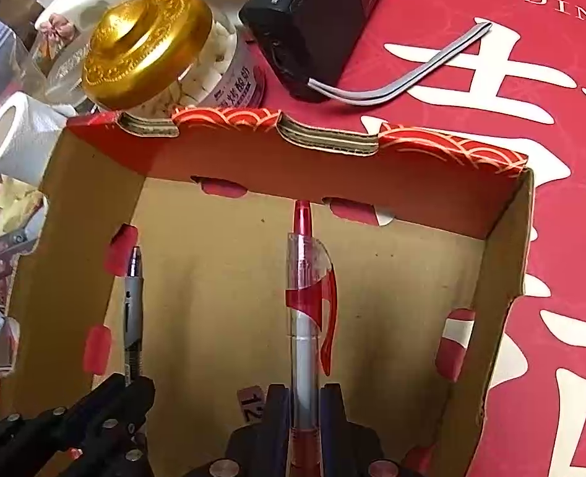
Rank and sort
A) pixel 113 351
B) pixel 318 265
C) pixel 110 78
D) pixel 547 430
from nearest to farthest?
pixel 318 265, pixel 547 430, pixel 110 78, pixel 113 351

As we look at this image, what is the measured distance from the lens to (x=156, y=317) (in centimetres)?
23.8

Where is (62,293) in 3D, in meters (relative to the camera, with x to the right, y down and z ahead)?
(-0.151, 0.030, 0.215)

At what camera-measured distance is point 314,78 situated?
21.1 cm

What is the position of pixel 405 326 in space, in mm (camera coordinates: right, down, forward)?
(58, 45, 188)

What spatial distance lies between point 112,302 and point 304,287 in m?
0.197

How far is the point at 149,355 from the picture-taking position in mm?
233

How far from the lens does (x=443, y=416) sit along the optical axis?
16.9 cm

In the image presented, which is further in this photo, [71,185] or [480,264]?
[71,185]

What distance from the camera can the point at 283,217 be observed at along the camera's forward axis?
0.736ft

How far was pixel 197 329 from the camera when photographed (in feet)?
0.739

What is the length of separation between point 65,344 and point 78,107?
0.549ft

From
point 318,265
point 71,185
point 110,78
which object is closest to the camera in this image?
point 318,265

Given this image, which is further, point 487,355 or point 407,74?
point 407,74

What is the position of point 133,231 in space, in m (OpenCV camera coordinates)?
(-0.115, -0.007, 0.261)

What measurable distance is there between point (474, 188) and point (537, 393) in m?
0.117

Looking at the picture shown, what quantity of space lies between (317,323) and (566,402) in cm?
15.3

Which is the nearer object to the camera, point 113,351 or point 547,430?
point 547,430

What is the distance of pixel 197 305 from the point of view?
0.750ft

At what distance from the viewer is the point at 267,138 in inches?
6.03

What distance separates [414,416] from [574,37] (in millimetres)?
285

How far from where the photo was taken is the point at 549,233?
176 mm

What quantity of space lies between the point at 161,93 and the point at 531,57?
23.5cm
